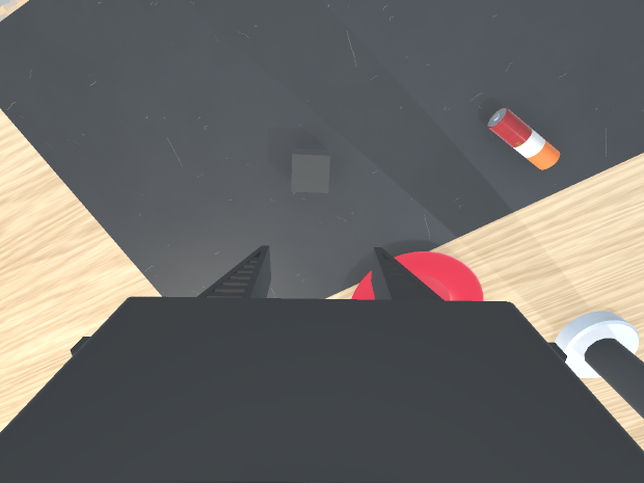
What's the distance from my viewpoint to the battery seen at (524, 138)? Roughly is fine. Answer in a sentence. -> That's 30cm.
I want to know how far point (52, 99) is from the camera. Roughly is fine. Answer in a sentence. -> It's about 30cm away.
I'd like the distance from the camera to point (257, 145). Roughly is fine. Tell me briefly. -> Roughly 32cm.
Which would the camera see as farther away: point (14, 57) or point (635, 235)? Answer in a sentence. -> Point (635, 235) is more distant.
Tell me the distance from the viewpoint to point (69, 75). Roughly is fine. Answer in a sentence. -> It's 29cm away.
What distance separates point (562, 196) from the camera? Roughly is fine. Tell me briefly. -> Looks like 35cm.
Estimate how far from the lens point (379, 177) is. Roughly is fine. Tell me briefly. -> Estimated at 33cm.
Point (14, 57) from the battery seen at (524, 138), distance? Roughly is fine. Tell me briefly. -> ~44cm
